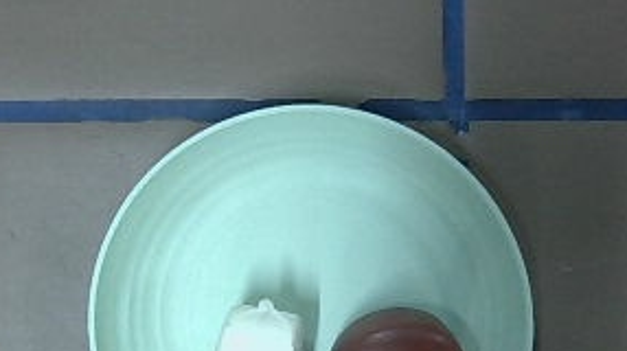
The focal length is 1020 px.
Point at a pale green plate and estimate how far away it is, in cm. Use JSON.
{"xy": [323, 209], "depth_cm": 47.7}
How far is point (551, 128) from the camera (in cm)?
47.3
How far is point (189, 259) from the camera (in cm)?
48.0
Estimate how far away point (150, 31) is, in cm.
47.3
